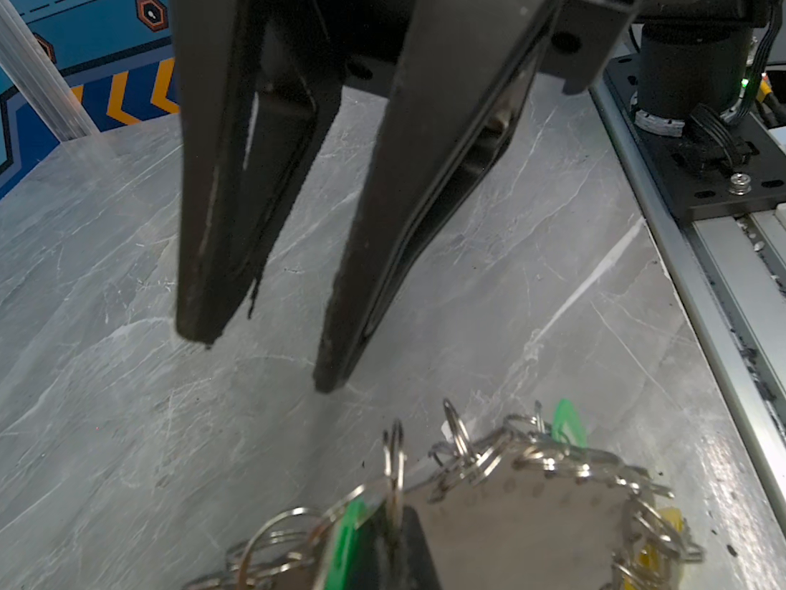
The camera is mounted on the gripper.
- The green tag @ (345, 532) within 28 mm of the fingers' ends? Return a boolean.
- true
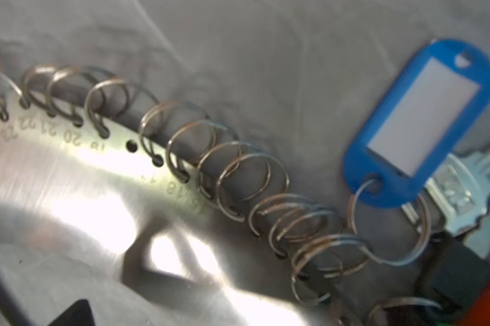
- The blue tag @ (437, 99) within 58 mm of the fingers' ends? Return a boolean.
- false
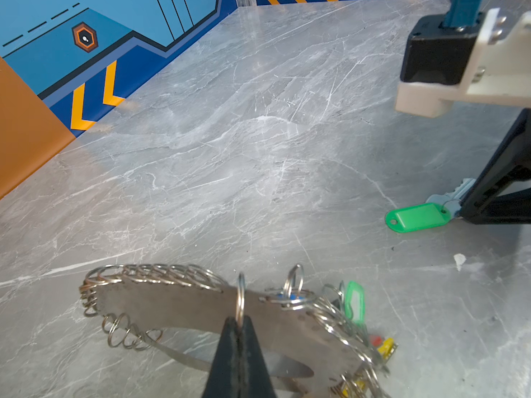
- The green tag @ (423, 216) within 100 mm of the fingers' ends? Return a boolean.
- false
